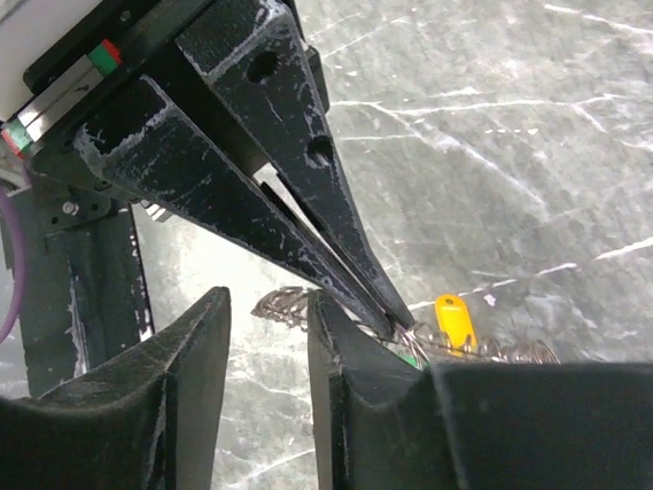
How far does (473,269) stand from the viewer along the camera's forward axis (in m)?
0.368

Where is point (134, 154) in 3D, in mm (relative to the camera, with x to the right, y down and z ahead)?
(-38, -18, 96)

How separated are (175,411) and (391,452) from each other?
0.041m

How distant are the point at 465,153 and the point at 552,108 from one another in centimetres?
7.0

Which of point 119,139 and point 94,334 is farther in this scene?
point 94,334

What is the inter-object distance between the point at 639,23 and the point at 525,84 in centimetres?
9.1

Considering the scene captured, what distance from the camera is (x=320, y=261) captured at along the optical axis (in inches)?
5.75

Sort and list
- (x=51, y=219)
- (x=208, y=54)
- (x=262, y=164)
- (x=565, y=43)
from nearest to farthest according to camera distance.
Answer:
(x=208, y=54) < (x=262, y=164) < (x=565, y=43) < (x=51, y=219)

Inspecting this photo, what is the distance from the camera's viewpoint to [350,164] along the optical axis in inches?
15.50

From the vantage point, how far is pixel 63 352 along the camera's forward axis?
1.307ft

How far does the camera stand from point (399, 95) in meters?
0.397

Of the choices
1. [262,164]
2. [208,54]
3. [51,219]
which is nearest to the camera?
[208,54]

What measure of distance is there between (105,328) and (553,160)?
37.3 centimetres

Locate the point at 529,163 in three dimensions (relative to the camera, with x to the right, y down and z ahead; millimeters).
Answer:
(148, -60, 375)

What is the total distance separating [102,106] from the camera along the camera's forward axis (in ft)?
0.305

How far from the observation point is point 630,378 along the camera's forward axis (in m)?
0.035

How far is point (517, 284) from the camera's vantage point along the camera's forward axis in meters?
0.363

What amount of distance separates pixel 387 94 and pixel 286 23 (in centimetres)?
31.9

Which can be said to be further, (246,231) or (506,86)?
(506,86)

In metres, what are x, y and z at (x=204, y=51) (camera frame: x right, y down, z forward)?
(-0.023, -0.037, 0.092)

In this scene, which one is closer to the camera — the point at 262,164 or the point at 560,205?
the point at 262,164

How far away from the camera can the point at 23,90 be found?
9.7 centimetres

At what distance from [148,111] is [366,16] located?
36.5cm
